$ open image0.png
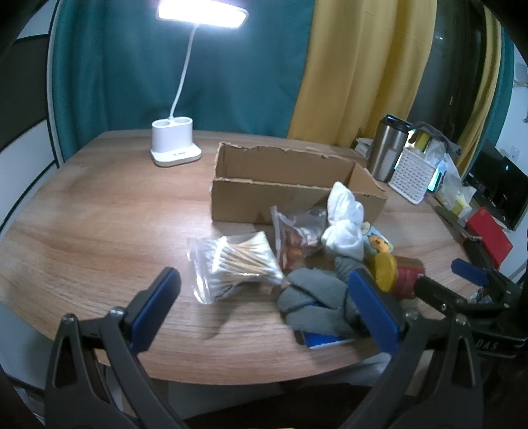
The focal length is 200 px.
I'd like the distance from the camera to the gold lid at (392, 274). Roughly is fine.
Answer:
Roughly 18 centimetres.
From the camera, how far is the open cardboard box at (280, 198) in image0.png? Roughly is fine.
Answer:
Roughly 25 centimetres.
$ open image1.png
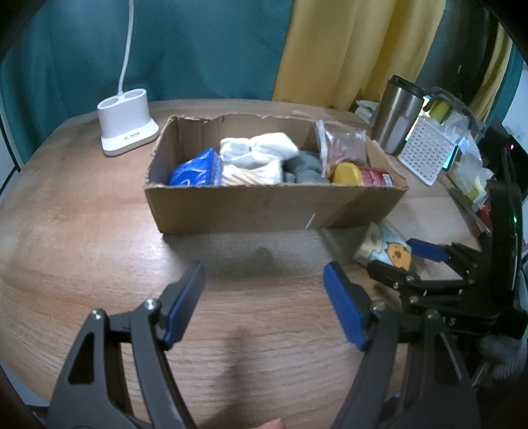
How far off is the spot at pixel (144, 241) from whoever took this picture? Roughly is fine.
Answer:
Roughly 17 centimetres.
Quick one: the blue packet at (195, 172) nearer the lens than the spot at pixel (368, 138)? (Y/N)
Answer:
Y.
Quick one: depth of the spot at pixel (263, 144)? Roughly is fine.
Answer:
Roughly 21 centimetres.
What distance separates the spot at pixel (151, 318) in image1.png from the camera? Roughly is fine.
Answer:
Roughly 6 centimetres.
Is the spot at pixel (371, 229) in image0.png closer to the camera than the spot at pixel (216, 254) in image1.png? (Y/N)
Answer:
N.
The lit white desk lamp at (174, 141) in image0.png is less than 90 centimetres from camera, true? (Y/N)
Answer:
Y.
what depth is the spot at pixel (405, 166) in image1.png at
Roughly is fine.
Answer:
Roughly 34 centimetres.
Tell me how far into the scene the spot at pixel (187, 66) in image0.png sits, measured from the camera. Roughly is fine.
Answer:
Roughly 40 centimetres.
